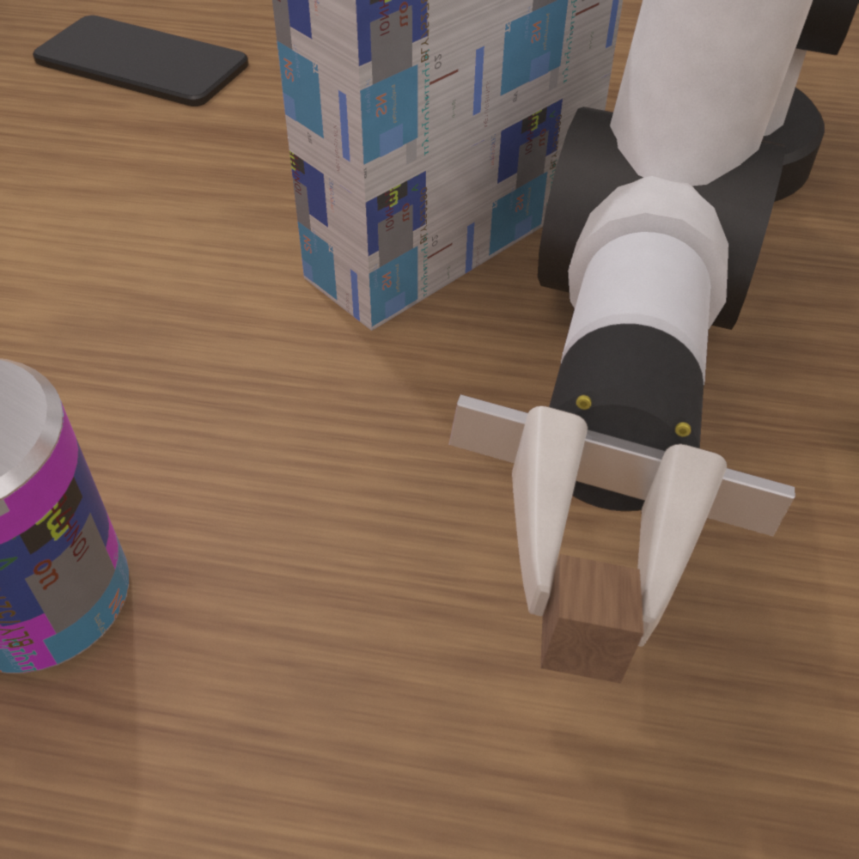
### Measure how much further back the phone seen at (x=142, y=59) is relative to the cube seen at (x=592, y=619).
About 17 inches

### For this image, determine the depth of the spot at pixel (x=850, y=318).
About 21 inches

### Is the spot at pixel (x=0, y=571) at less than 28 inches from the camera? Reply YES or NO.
YES

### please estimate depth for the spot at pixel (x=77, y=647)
About 15 inches

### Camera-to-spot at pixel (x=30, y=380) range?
About 13 inches

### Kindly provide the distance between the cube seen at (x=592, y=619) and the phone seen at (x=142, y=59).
About 23 inches

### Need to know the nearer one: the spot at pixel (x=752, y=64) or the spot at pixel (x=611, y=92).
The spot at pixel (x=752, y=64)

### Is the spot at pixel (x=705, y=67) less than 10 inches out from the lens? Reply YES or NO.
NO

